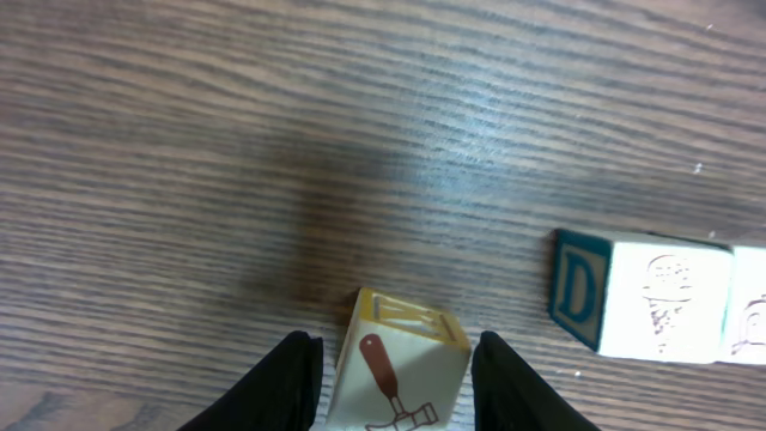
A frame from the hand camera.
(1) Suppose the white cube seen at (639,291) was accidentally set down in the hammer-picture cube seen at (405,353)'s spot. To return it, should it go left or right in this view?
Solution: right
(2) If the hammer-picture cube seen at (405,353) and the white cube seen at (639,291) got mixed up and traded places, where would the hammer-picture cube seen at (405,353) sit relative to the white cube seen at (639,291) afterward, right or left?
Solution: right
